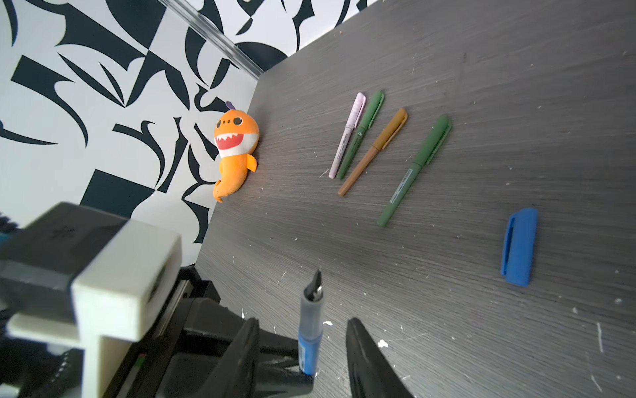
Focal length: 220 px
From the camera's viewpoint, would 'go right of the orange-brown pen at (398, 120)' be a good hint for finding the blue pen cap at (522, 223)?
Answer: yes
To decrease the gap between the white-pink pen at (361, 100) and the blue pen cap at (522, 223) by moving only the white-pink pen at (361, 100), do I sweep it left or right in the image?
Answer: right
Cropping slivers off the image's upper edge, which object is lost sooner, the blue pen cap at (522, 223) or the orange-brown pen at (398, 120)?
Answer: the orange-brown pen
